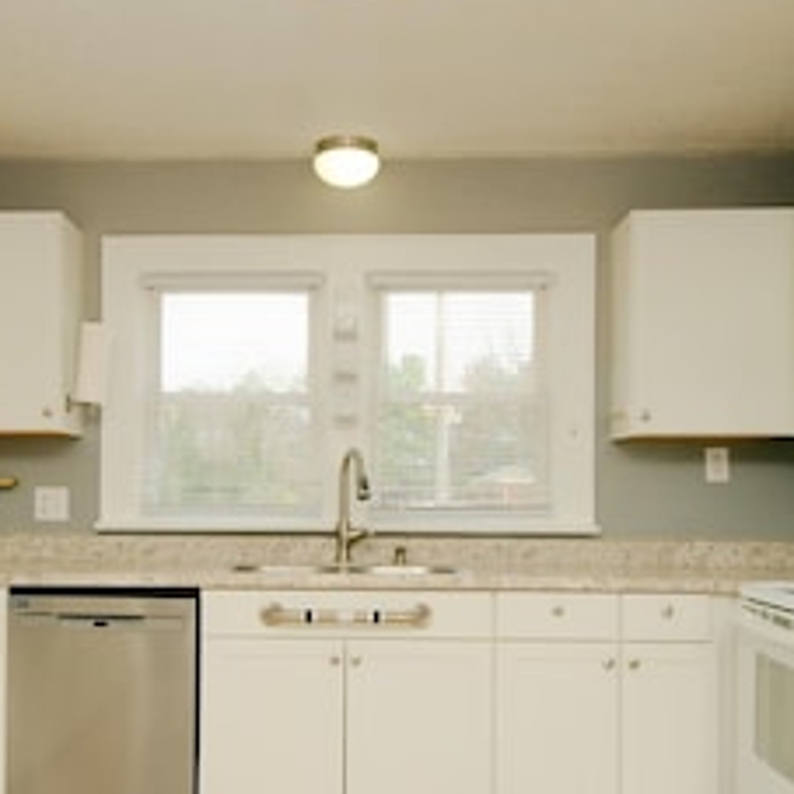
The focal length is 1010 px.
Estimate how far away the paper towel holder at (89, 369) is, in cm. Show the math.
Endpoints: (96, 320), (87, 407)
True span ≈ 32.6 cm
Apparent span = √((96 - 87)² + (407 - 320)²) = 87 px
Distance from the camera = focal length · true span / apparent span = 1010 · 32.6 / 87 = 378.5 cm
